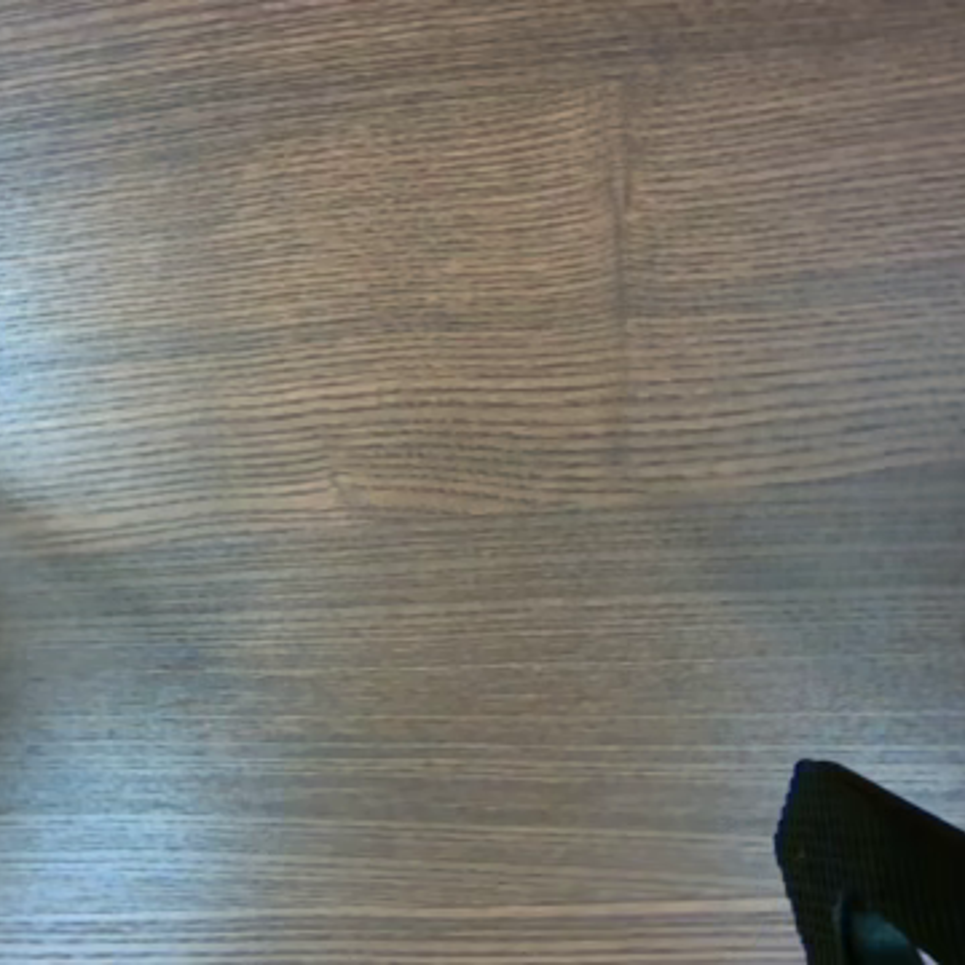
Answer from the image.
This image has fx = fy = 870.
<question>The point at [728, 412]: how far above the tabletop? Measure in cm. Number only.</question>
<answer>0.0</answer>
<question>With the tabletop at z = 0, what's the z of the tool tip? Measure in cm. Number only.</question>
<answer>14.1</answer>
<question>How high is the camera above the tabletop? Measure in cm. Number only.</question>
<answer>22.6</answer>
